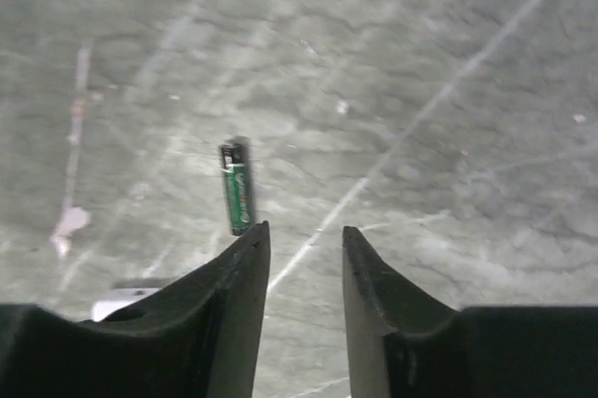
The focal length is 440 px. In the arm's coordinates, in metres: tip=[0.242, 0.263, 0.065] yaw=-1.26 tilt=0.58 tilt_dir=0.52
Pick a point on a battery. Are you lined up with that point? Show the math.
Battery: at (236, 146)
Going straight down, the gripper lands at: (325, 183)
Offset right in the picture ≈ -0.040 m
Offset up in the picture ≈ 0.016 m
Picture right, in the arm's axes = (cos(yaw), sin(yaw)) = (cos(-1.26), sin(-1.26)) = (0.306, -0.952)
Picture up, in the arm's axes = (-sin(yaw), cos(yaw)) = (0.952, 0.306)
Move = offset right × picture right + offset up × picture up = -0.040 × (0.306, -0.952) + 0.016 × (0.952, 0.306) = (0.003, 0.043) m
New position = tip + move = (0.242, 0.263) + (0.003, 0.043) = (0.245, 0.306) m
Distance to move = √(0.003² + 0.043²) = 0.043 m
Lined up (within 0.02 m)? 0.043 ≥ 0.02, so no
